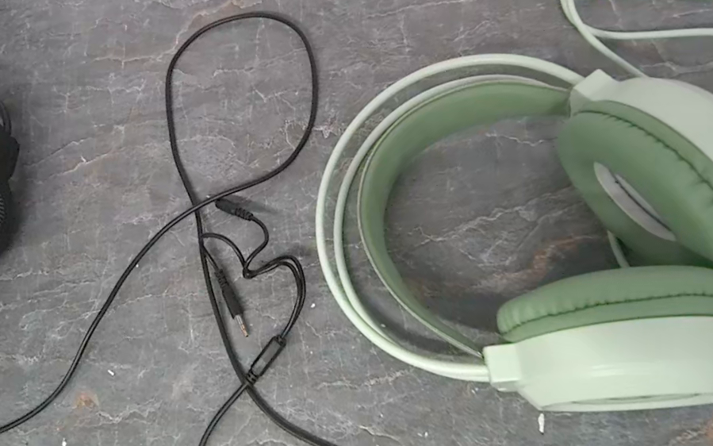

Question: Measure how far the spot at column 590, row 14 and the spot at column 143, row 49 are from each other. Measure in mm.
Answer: It's about 348 millimeters.

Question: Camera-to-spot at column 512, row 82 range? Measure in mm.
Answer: 318 millimeters, roughly.

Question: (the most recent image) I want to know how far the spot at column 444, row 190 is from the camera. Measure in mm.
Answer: Somewhere near 362 millimeters.

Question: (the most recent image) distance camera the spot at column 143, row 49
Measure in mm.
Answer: Approximately 436 millimeters.

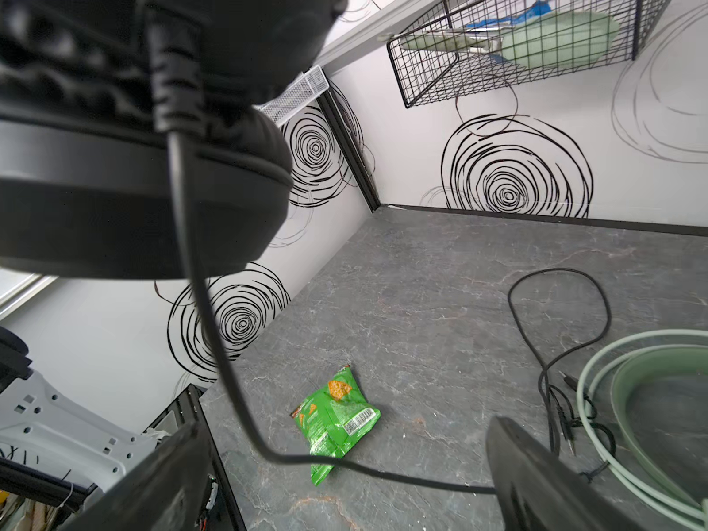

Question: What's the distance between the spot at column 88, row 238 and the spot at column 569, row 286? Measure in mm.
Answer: Just about 569 millimeters.

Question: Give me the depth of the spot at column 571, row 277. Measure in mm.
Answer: 480 millimeters or so.

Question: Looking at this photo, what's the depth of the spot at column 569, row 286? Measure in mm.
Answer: 473 millimeters from the camera.

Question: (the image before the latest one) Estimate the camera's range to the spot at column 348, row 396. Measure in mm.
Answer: Looks like 332 millimeters.

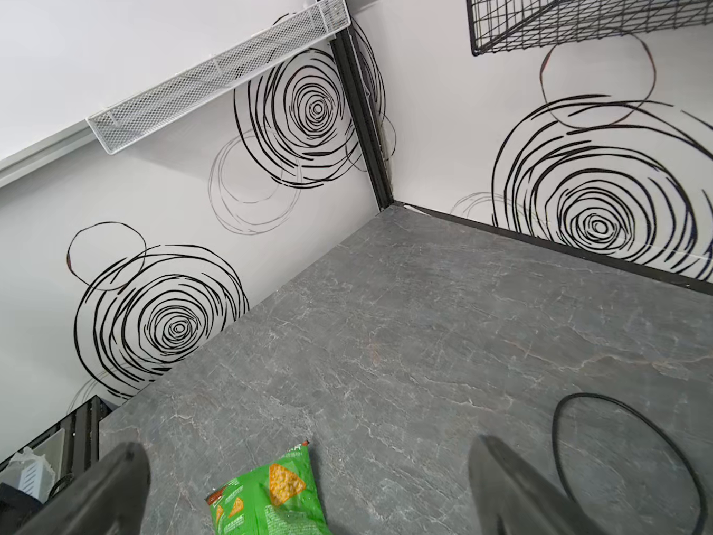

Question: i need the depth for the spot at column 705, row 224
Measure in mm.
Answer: 465 millimeters from the camera.

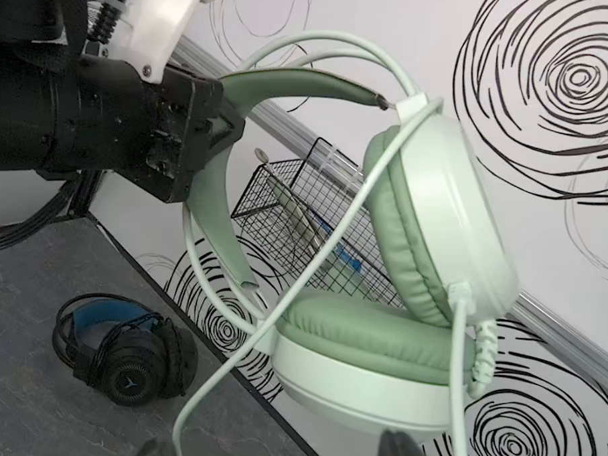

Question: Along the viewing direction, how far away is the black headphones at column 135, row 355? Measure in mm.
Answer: About 634 millimeters.

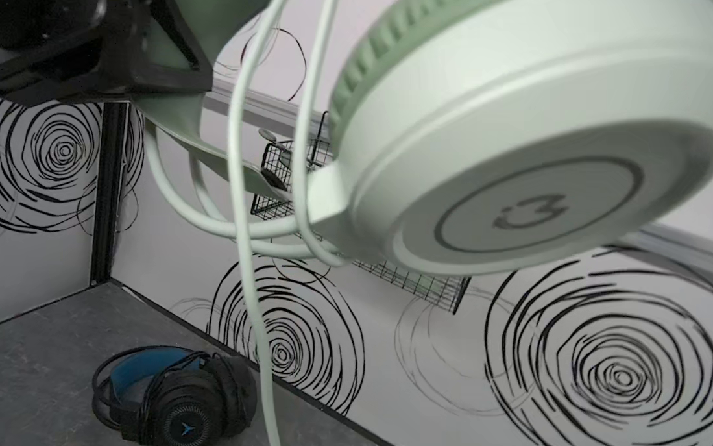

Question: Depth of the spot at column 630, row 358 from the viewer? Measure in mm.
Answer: 599 millimeters or so.

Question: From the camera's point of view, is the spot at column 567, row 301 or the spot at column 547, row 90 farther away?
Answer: The spot at column 567, row 301 is the farther one.

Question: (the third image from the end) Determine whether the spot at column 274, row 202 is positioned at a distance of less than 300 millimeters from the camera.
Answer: no

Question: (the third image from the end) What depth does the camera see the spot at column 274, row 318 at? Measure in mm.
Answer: 637 millimeters.

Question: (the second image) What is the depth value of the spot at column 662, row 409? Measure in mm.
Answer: The depth is 329 millimeters.

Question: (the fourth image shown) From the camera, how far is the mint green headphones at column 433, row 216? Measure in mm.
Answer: Approximately 202 millimeters.

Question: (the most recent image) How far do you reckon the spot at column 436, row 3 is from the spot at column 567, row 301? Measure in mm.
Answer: They're about 592 millimeters apart.

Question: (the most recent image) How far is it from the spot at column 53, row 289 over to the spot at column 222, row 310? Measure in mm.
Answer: It's about 337 millimeters.

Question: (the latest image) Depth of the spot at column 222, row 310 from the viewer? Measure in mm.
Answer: Roughly 811 millimeters.

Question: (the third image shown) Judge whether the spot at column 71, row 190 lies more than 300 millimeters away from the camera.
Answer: yes

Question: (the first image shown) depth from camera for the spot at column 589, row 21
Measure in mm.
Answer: Somewhere near 383 millimeters.

